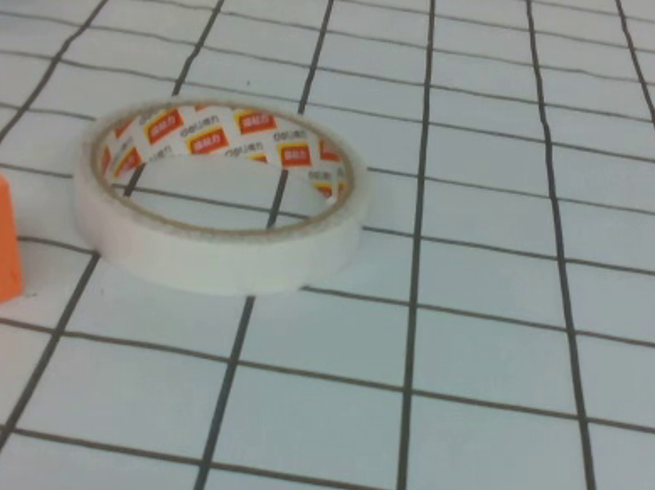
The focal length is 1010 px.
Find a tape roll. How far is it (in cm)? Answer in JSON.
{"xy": [172, 253], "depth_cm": 30.3}
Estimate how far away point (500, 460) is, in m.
0.271
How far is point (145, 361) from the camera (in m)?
0.282
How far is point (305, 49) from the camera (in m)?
0.458
